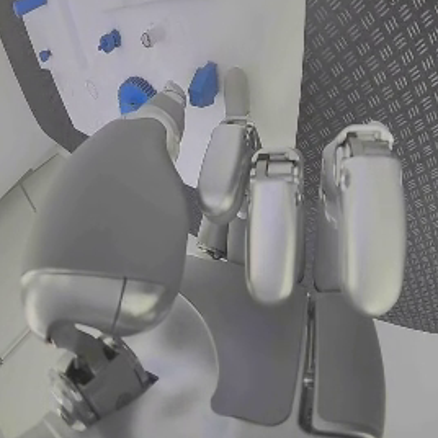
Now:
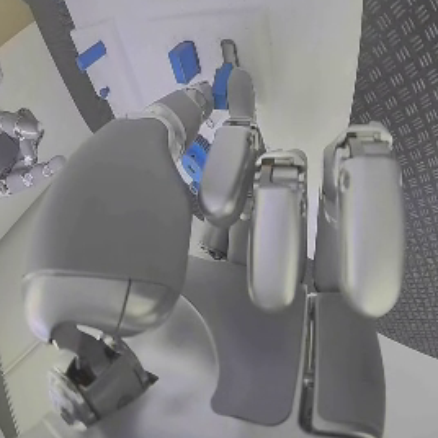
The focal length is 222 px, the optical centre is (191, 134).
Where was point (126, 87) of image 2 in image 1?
[65, 38]
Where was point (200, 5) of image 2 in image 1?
out of view
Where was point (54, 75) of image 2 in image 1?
[9, 77]
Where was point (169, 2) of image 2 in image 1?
out of view
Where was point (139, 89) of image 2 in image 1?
[78, 36]
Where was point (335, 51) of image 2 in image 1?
out of view
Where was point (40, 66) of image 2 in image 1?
out of view
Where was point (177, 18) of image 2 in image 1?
out of view
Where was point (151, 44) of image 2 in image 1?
out of view
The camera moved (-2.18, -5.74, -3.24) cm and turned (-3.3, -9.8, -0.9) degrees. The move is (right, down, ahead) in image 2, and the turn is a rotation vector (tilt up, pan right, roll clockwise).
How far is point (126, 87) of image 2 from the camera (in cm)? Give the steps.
Same point in image 1: (65, 38)
Lens distortion: too large to triangulate
Depth by eye: about 27.8 cm
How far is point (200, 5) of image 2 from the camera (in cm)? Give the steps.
Same point in image 1: out of view, so can't triangulate
Depth by eye: about 13.5 cm
